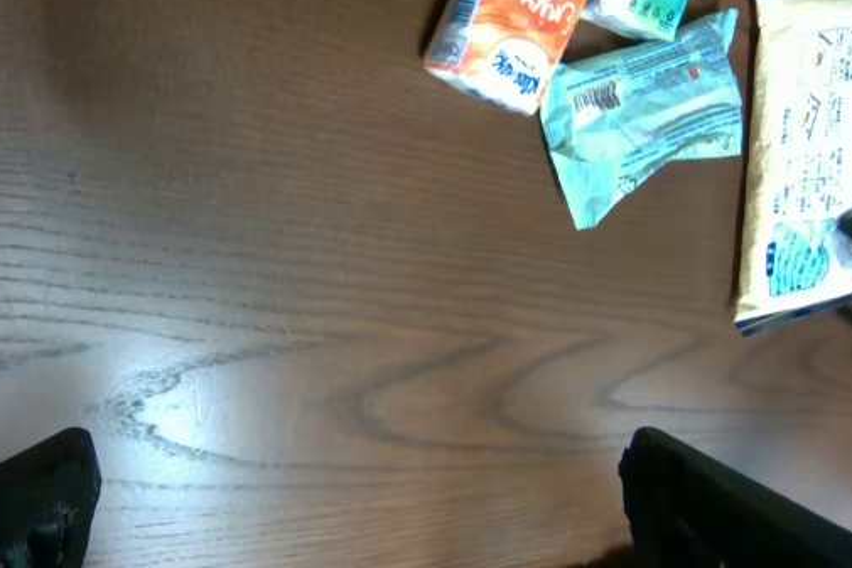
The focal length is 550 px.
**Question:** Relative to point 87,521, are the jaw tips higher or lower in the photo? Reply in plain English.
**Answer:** In the photo, the jaw tips appear higher than point 87,521.

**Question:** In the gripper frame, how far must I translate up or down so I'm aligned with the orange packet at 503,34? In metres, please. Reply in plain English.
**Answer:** From the hand camera's perspective, the orange packet at 503,34 is offset from the gripper centerline by 0.059 m up.

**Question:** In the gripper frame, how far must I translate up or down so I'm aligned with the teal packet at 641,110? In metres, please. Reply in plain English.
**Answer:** From the hand camera's perspective, the teal packet at 641,110 is offset from the gripper centerline by 0.024 m up.

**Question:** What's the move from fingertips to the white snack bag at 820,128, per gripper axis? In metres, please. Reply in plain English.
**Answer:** Reaching the white snack bag at 820,128 means the fingers travel 0.291 m right, 0.000 m up and 0.272 m forward.

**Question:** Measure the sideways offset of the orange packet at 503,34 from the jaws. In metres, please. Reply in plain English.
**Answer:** The arm's lateral step to align the jaws with the orange packet at 503,34 is 0.060 m right.

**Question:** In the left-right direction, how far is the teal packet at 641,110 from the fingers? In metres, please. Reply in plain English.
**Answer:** Seen from the wrist camera, the teal packet at 641,110 is offset from the fingertips by 0.139 m right.

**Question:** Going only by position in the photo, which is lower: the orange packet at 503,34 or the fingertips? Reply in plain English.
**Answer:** In the photo, the fingertips appear lower than the orange packet at 503,34.

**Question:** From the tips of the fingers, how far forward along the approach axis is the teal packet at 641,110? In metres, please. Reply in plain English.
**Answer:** Projected onto the approach axis, the distance from the fingertips to the teal packet at 641,110 comes to 0.200 m.

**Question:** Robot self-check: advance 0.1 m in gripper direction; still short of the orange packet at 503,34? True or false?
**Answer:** True

